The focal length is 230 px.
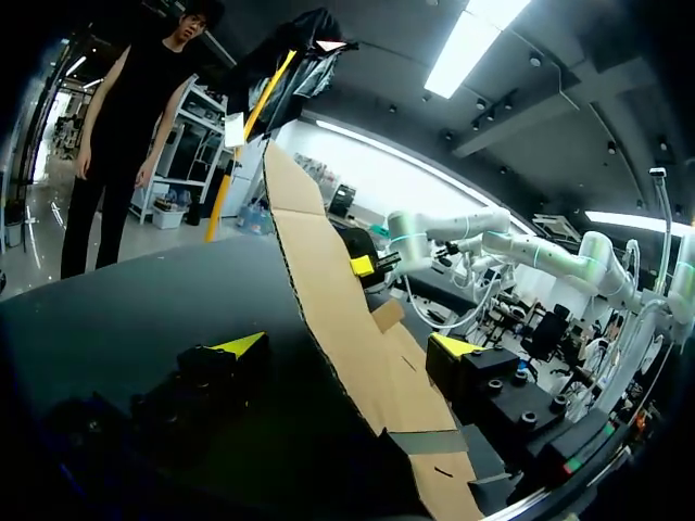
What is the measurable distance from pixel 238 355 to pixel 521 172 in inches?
210.04

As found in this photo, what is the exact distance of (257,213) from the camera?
11.686ft

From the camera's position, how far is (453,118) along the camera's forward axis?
3308mm

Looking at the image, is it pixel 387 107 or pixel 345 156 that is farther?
pixel 345 156

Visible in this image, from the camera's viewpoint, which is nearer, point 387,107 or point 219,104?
point 219,104

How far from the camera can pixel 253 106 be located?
0.790 meters

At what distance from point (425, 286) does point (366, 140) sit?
13.541 feet

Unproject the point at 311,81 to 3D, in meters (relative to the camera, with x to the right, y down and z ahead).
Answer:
(-0.202, -0.916, 0.951)

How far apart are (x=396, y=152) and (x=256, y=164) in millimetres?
2934

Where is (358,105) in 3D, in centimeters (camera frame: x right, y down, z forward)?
(20.5, -318.8, 416.5)

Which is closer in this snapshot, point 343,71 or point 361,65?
point 361,65

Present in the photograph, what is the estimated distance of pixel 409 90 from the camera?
3.079m

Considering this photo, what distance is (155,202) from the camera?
201.0 cm

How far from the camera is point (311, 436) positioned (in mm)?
175

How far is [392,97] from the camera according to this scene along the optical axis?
3547 millimetres

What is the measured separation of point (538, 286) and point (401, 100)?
18.763 ft

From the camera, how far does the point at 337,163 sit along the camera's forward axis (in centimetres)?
482.8
